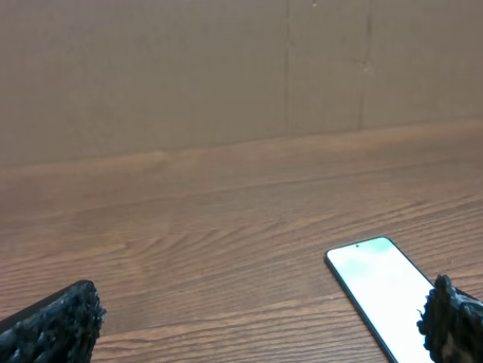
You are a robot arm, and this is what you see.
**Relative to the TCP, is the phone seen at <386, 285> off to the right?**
Yep.

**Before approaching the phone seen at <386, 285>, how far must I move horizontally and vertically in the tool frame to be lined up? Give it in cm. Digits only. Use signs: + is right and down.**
(10.9, 15.3)

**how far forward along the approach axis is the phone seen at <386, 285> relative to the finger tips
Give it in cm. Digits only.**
16.8

